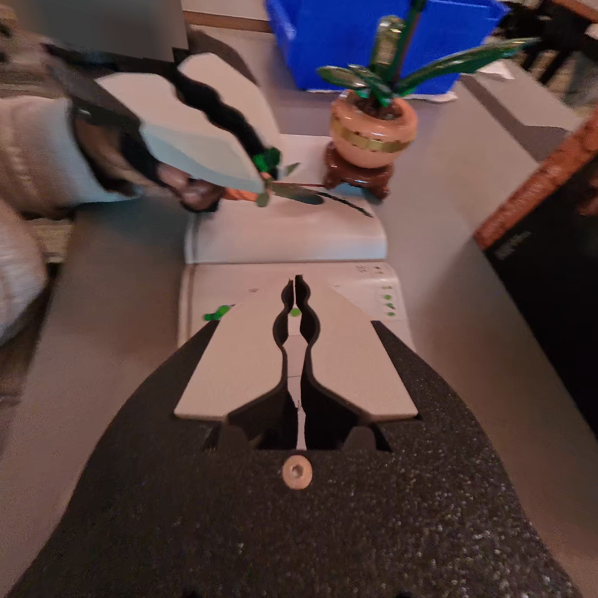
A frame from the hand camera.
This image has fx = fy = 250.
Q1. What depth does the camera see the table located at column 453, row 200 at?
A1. about 0.296 m

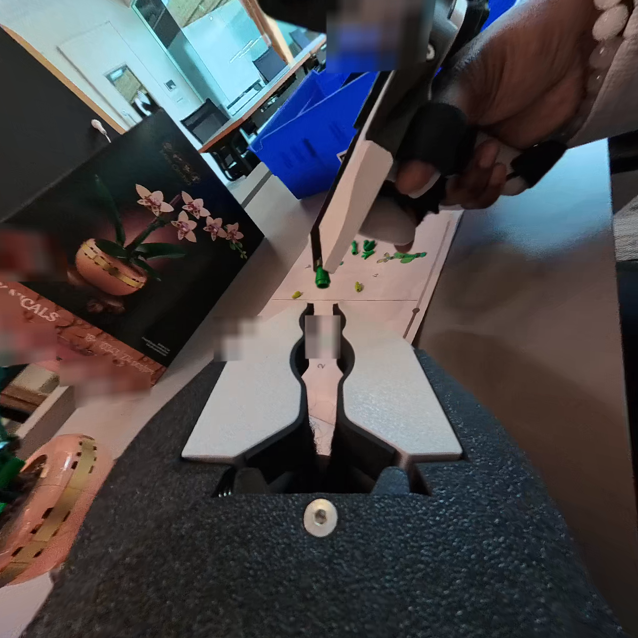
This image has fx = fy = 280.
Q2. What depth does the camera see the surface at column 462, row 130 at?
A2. about 0.125 m

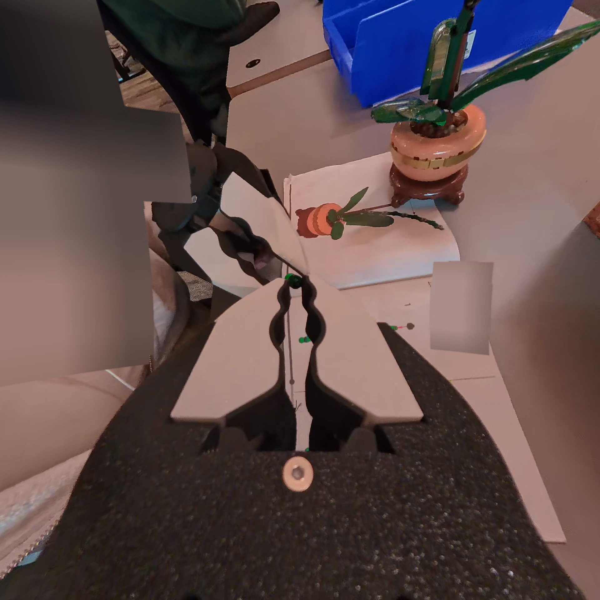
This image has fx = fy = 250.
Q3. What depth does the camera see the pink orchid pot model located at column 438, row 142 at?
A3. about 0.222 m

